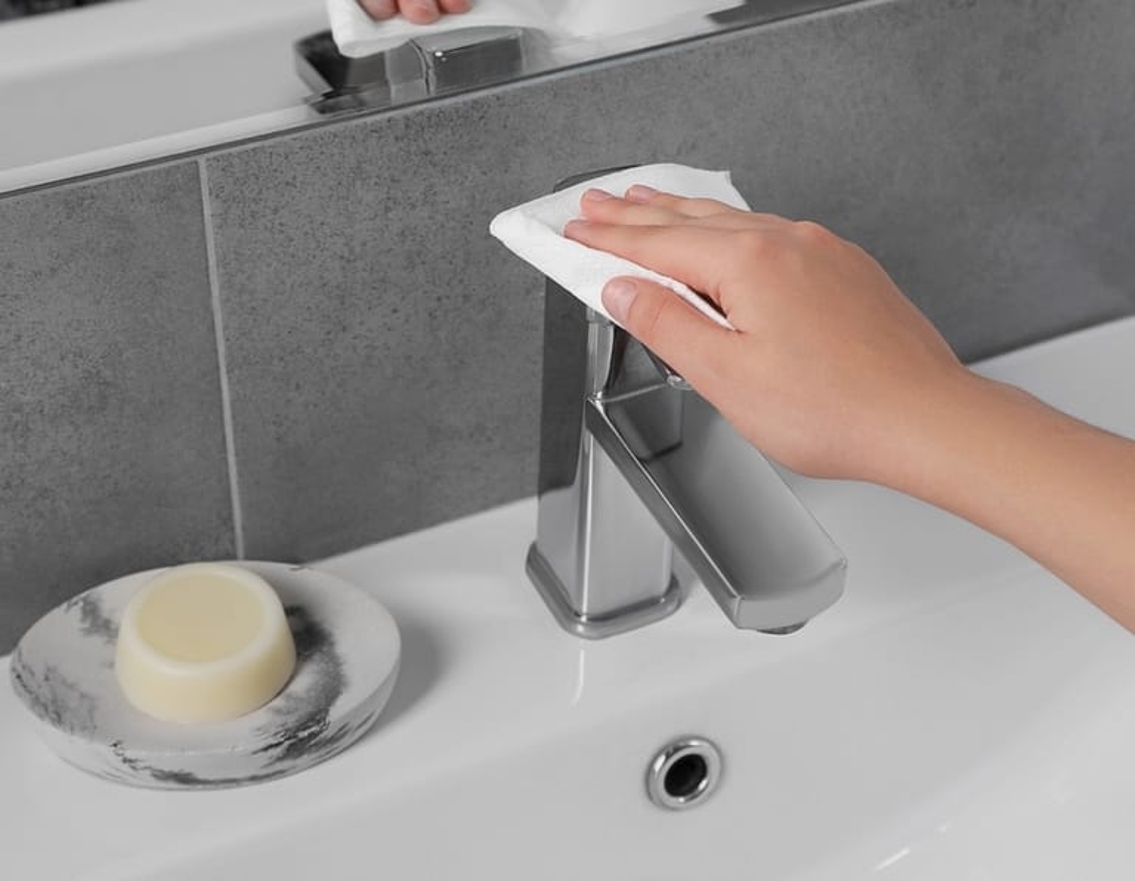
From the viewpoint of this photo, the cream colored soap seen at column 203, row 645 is 34.9 inches away.
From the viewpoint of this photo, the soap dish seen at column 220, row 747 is 34.6 inches away.
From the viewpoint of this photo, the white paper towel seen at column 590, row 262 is 32.8 inches away.
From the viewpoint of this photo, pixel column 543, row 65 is 36.3 inches away.
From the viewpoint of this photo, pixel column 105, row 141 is 34.4 inches away.
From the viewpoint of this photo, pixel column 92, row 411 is 35.9 inches away.
